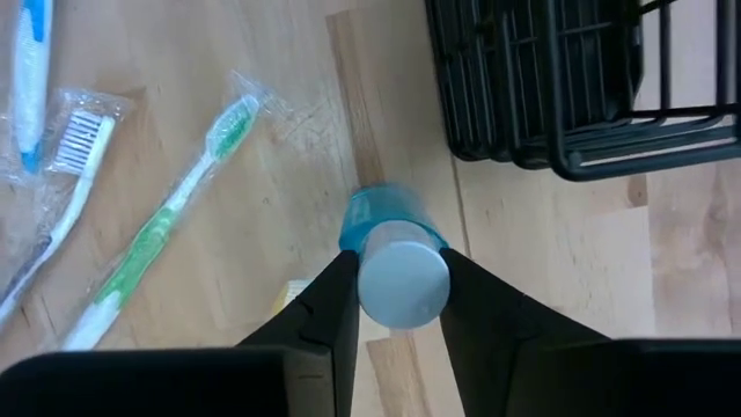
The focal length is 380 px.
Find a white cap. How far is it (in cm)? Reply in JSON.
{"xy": [405, 273], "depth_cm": 8.9}
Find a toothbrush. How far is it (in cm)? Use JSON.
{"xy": [229, 129], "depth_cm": 16.1}
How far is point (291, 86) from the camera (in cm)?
17.0
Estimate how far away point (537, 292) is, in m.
0.187
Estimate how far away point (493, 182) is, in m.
0.176
